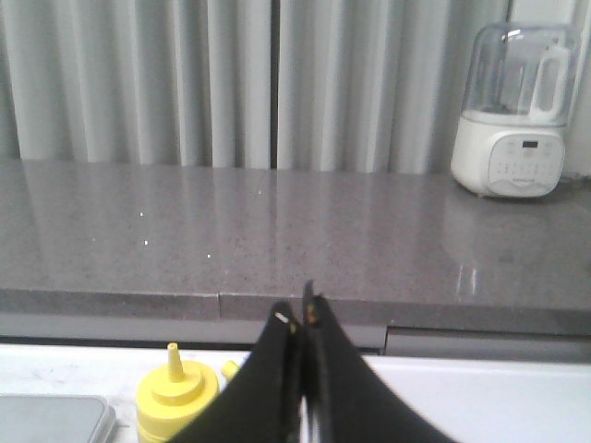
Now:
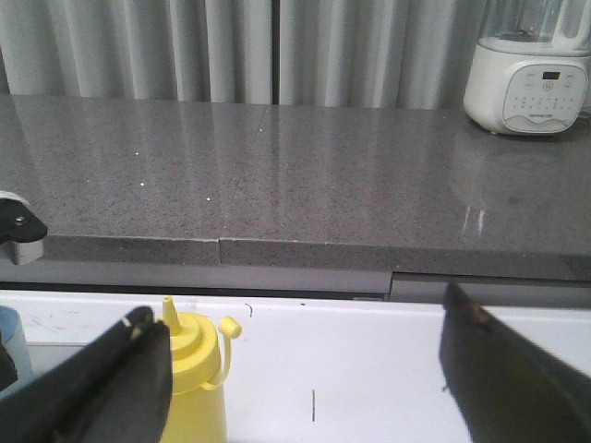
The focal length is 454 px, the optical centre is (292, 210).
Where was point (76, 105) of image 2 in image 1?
[84, 170]
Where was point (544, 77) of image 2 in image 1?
[524, 145]
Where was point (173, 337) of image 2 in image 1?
[176, 383]
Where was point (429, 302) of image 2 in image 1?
[423, 356]
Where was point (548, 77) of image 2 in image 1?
[528, 146]
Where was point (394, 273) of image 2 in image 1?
[389, 328]
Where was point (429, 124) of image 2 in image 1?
[420, 188]
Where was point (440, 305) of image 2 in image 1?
[434, 360]
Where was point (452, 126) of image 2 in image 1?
[441, 190]
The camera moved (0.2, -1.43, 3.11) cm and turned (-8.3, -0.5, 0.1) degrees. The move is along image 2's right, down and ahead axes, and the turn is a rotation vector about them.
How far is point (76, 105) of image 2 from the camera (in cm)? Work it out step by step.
In image 1: (84, 170)
Lens distortion: small
Corrected for the turn = (84, 170) rotated by (8.3, 0.5, -0.1) degrees = (84, 103)
Parallax in x = 84 - 76 = 8 px, too small to triangulate
Estimated depth ≈ 105.4 cm
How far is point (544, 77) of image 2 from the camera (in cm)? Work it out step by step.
In image 1: (524, 145)
Lens distortion: small
Corrected for the turn = (524, 145) rotated by (8.3, 0.5, -0.1) degrees = (536, 75)
Parallax in x = 536 - 544 = -8 px, too small to triangulate
Estimated depth ≈ 85.7 cm
